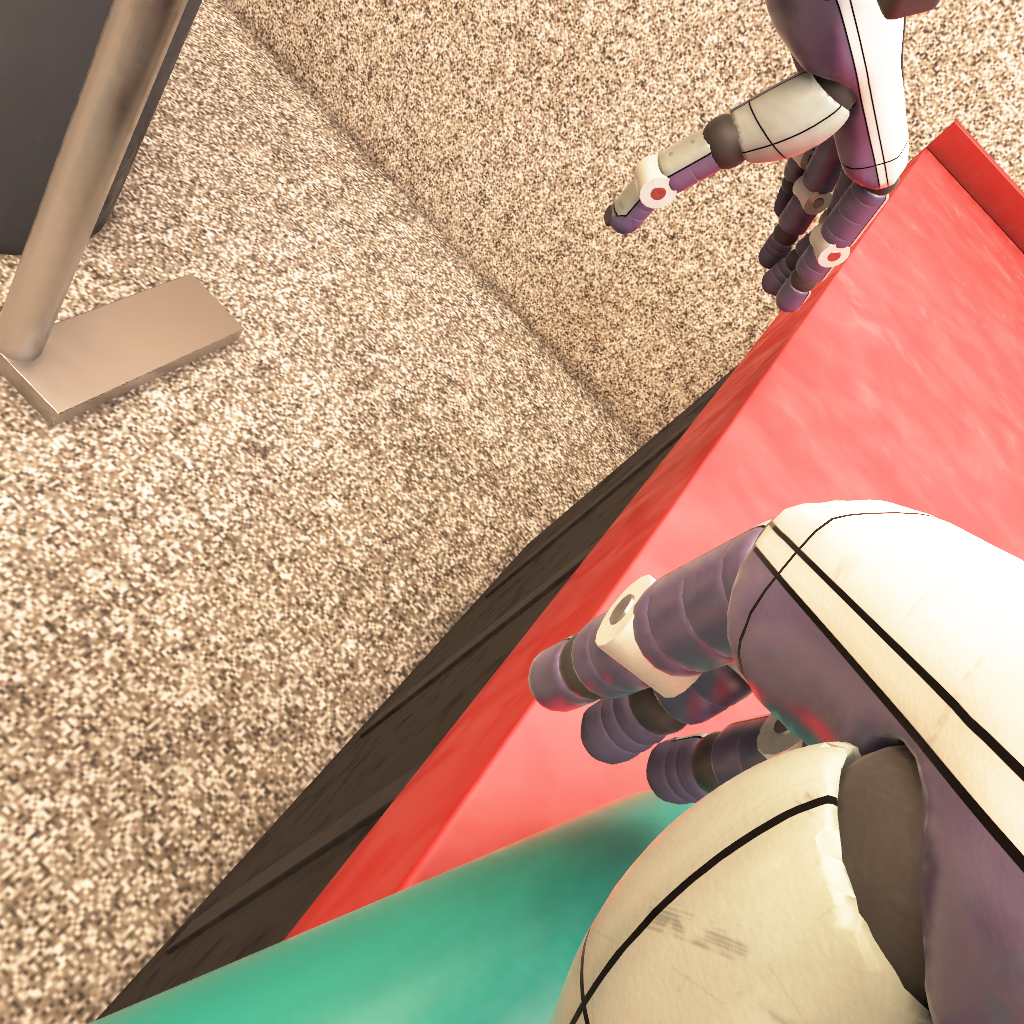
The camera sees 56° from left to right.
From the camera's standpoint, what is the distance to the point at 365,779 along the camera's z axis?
2.735 ft

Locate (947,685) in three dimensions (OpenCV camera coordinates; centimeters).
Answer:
(3.6, 1.4, 7.8)

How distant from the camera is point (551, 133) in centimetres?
182.4

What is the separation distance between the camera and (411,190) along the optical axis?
201.6cm

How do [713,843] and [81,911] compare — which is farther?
[81,911]

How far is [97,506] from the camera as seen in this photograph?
1.22 m

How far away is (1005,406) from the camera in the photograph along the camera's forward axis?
74.7 centimetres

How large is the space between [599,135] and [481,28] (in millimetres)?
301

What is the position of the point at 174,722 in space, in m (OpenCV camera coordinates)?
(-0.398, 0.248, 1.125)

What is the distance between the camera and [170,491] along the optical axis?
129.2 cm

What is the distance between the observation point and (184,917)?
1018 mm

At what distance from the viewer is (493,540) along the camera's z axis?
161.9 centimetres

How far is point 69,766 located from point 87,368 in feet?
1.77

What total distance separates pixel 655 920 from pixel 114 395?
4.474 feet

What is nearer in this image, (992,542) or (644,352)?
(992,542)

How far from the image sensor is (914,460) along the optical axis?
576mm

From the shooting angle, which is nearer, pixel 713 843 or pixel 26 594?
pixel 713 843

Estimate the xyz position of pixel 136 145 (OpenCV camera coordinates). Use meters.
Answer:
(-0.537, -0.524, 1.365)

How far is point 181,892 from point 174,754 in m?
0.15

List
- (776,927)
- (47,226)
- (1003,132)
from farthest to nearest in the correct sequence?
(1003,132)
(47,226)
(776,927)

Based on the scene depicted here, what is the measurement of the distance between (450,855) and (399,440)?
1.40 m

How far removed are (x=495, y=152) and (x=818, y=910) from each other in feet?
6.45

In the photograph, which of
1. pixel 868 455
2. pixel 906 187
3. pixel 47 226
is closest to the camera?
pixel 868 455
